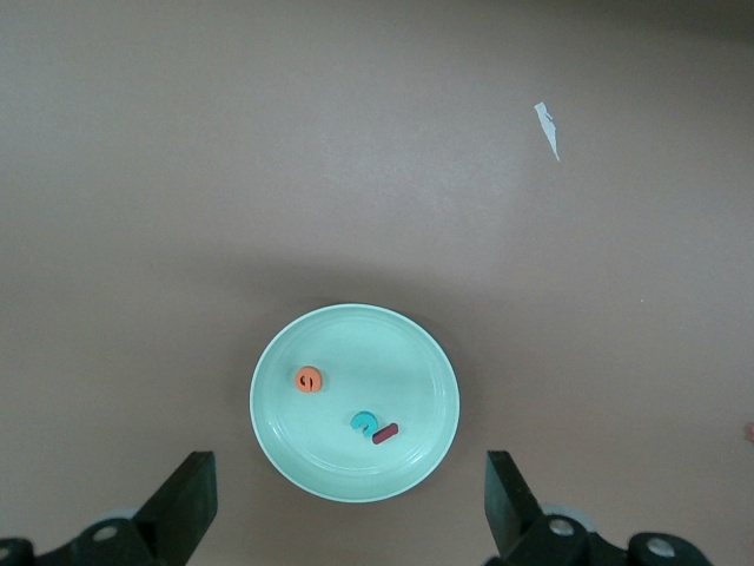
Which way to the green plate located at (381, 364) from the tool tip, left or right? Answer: right
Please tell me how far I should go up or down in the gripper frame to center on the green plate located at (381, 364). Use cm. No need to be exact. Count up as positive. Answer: -4
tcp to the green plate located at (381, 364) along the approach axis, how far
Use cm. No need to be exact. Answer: 28
